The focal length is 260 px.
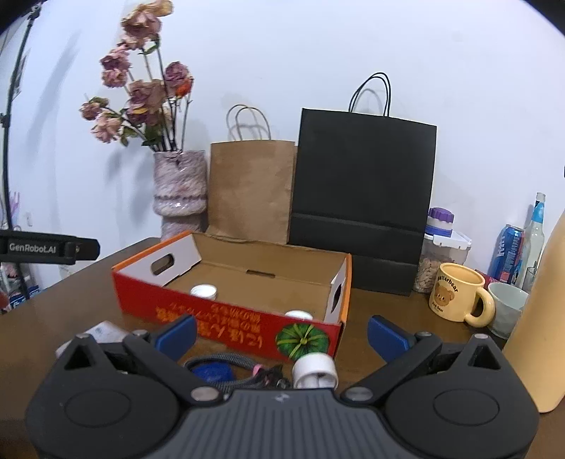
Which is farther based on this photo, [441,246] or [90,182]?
[90,182]

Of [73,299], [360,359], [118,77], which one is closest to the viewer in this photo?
[360,359]

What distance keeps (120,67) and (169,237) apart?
0.410 metres

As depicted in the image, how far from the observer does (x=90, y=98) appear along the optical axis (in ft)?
2.082

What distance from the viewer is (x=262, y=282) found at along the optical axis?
0.488 meters

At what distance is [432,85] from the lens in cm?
42.0

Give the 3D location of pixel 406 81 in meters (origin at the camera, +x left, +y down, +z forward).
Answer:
(-0.268, -0.379, 0.433)

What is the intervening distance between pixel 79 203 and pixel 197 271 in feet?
2.424

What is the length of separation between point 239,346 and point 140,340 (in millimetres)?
237

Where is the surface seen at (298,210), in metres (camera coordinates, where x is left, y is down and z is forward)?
(-0.028, -0.083, 0.481)

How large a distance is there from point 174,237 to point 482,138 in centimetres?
70.3

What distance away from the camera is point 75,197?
793mm

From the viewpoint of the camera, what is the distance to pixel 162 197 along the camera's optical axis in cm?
52.9

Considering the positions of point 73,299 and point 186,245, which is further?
point 186,245

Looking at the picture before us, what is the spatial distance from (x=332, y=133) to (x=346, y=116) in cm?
4.2

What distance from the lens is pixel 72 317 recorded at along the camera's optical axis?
307mm

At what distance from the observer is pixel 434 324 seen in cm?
37.4

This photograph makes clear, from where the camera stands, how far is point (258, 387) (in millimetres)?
218

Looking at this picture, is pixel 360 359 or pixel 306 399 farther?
pixel 360 359

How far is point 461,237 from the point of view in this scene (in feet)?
1.497

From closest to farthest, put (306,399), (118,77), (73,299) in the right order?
(306,399) < (73,299) < (118,77)

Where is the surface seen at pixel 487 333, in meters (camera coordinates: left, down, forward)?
(-0.349, 0.134, 0.333)

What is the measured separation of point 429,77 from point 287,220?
0.466m
